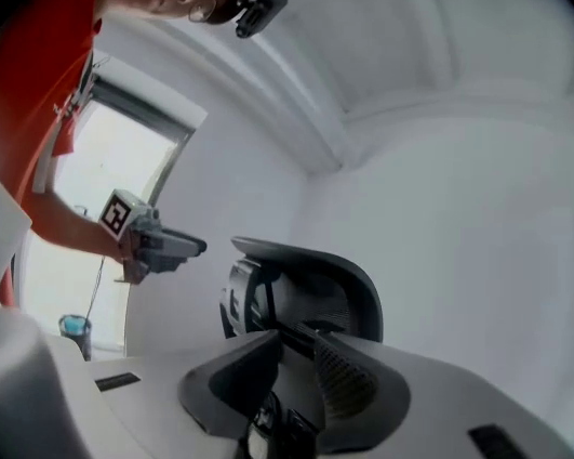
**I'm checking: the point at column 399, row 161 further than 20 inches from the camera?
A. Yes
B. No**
A

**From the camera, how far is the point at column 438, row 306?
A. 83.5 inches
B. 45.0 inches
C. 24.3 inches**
C

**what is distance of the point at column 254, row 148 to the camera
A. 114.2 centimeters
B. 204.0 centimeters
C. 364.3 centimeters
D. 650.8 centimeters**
A

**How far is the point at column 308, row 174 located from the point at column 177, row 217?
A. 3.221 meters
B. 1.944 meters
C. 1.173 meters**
C

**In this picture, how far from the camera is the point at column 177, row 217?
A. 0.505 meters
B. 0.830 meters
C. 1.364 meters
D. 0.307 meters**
B

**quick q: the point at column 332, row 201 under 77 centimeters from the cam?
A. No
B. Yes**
A

